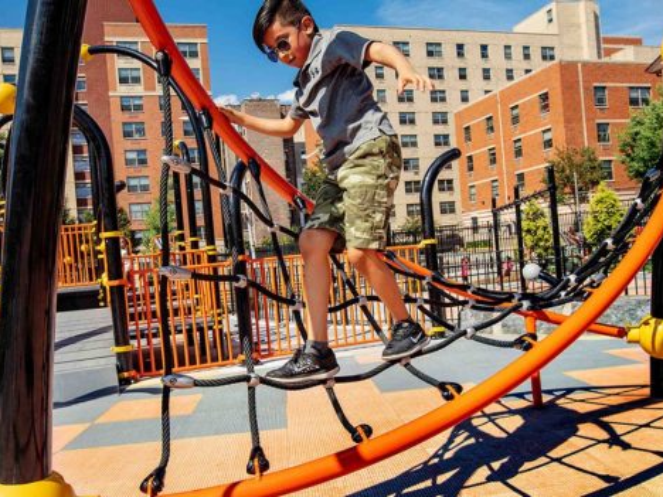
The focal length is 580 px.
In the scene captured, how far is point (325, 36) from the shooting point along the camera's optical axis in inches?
105

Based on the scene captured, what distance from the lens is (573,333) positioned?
6.94 feet

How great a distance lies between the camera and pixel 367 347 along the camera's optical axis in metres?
7.00

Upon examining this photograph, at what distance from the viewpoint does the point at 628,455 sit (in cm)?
270

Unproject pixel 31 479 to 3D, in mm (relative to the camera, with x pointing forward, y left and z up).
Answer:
(1656, 853, -657)

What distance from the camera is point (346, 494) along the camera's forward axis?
257 cm

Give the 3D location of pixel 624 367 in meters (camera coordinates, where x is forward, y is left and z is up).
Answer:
(4.50, -2.26, -0.92)

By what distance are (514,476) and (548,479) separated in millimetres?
142

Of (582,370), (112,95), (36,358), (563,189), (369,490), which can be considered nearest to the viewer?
(36,358)

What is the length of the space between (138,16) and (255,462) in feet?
5.77

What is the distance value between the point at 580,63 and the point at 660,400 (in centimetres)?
4476

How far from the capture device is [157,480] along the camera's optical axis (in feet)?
6.56

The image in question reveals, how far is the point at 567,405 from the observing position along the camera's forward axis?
3594mm

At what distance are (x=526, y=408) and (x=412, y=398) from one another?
809mm

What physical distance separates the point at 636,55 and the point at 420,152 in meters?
20.3

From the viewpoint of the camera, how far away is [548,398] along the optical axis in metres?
3.81

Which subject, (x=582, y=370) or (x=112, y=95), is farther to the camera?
(x=112, y=95)

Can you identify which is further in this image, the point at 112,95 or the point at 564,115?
the point at 112,95

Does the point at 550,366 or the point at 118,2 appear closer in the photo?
the point at 550,366

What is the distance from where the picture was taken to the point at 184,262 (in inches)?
328

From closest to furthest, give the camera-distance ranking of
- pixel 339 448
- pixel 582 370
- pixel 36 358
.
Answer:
pixel 36 358, pixel 339 448, pixel 582 370

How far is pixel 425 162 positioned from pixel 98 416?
55.8 m

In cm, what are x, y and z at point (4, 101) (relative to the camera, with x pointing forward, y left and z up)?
(292, 164, 74)
